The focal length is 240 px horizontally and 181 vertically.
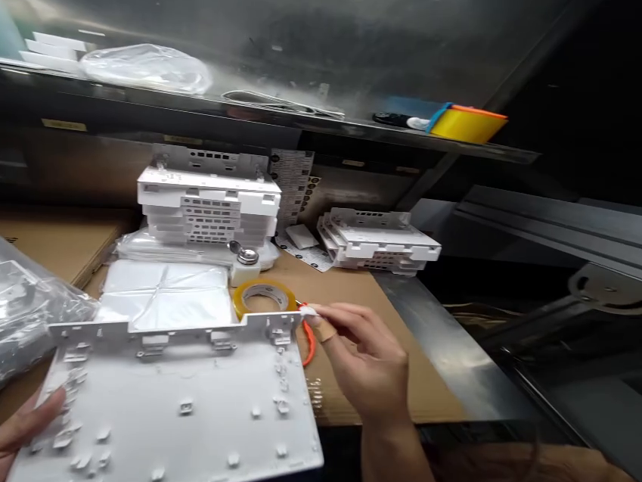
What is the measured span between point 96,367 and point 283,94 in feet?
1.900

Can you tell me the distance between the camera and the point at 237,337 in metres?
0.243

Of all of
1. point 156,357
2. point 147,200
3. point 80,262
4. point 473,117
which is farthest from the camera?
point 473,117

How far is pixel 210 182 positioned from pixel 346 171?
380mm

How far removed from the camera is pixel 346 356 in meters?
0.236

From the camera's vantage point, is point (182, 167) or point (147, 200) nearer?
point (147, 200)

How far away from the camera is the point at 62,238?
1.237 feet

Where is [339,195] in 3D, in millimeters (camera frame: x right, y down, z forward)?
(45, -163, 674)

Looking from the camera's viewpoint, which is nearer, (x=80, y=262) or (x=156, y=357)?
(x=156, y=357)

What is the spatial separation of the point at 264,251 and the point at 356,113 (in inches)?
16.35

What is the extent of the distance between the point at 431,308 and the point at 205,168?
0.633 meters

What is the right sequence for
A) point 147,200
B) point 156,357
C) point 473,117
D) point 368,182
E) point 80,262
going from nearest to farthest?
point 156,357 → point 147,200 → point 80,262 → point 473,117 → point 368,182

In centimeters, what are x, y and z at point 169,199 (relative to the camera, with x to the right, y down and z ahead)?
(-23.8, -8.8, 32.8)

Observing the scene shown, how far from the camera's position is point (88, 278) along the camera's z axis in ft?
1.120

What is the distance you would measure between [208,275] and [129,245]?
0.184m

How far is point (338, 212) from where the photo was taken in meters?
0.660

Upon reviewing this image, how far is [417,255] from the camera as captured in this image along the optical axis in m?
0.642

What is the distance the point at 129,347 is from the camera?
0.192m

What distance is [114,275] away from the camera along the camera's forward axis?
37.2cm

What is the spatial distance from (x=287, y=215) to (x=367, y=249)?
231 millimetres

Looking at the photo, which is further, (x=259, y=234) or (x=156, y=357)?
(x=259, y=234)

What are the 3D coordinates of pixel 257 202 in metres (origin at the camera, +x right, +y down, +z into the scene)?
(-0.107, -0.086, 0.386)

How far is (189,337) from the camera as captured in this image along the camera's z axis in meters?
0.221
